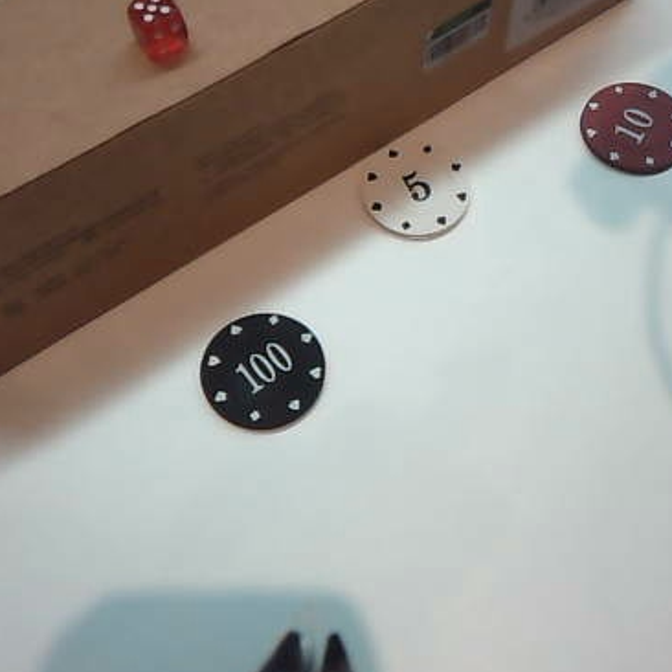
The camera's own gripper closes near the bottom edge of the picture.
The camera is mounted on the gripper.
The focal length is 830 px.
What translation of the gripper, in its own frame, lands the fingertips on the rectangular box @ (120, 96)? Left 63 mm, up 28 mm, forward 157 mm
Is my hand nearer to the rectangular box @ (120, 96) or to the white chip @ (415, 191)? The rectangular box
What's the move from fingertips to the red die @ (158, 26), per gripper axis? Left 52 mm, up 44 mm, forward 164 mm
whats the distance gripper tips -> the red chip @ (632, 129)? Approximately 253 mm
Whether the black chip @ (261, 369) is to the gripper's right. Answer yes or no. No
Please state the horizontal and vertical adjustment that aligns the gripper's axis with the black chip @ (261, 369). Left 32 mm, down 55 mm
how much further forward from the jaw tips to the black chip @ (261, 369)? Approximately 155 mm
